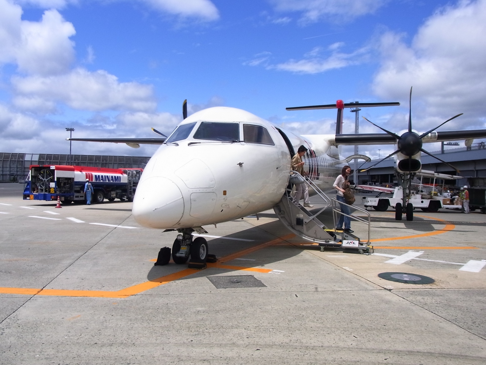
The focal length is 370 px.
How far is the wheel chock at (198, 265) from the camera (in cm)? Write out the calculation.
Endpoints: (188, 264), (206, 266)
Physical span ≈ 33.9 cm
Apparent span = √((206 - 188)² + (266 - 264)²) = 18 px
Depth = focal length × physical span / apparent span = 370 × 33.9 / 18 = 696.8 cm
